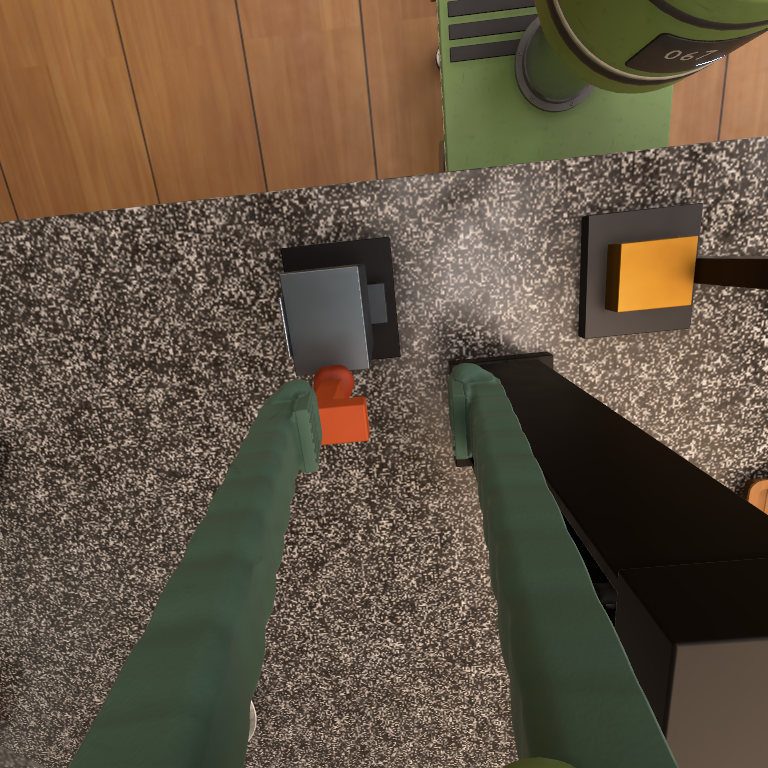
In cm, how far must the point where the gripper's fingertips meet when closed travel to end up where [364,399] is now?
16.0

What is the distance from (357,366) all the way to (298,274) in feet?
0.406

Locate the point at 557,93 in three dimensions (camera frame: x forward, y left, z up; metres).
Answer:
(0.915, -0.373, 0.625)

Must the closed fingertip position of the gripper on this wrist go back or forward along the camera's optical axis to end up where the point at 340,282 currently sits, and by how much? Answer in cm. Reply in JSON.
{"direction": "forward", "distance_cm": 24.3}

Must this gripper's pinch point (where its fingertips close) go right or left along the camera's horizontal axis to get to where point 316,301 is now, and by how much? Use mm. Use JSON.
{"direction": "left", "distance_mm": 76}

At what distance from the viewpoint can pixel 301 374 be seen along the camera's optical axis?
1.666ft

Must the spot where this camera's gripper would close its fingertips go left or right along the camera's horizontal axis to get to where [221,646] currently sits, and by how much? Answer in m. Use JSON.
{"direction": "left", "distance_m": 0.030}

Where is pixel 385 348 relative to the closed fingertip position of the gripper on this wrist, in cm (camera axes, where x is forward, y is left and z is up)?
(46.5, -0.3, 7.3)

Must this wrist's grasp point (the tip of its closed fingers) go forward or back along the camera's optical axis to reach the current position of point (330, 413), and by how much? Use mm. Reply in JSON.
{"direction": "forward", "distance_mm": 147}

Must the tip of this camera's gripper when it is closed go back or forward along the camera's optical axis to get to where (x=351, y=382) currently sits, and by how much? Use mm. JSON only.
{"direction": "forward", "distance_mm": 265}

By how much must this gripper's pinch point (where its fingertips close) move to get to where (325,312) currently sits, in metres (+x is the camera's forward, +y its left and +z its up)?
(0.253, 0.067, 0.096)

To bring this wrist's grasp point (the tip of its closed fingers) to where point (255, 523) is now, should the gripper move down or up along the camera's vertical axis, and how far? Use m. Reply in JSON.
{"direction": "down", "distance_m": 0.024}

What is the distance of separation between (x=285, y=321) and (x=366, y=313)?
0.106m

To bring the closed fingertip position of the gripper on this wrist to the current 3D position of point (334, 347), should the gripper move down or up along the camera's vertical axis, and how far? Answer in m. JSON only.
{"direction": "up", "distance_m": 0.057}

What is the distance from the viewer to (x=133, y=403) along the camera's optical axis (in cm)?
75.5

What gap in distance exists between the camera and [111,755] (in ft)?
0.200

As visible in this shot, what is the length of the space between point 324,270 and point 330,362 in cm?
10.5

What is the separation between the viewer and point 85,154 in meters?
1.471

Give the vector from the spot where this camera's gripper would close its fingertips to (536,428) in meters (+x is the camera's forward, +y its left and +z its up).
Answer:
(0.208, -0.159, -0.032)

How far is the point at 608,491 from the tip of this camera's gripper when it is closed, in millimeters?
202
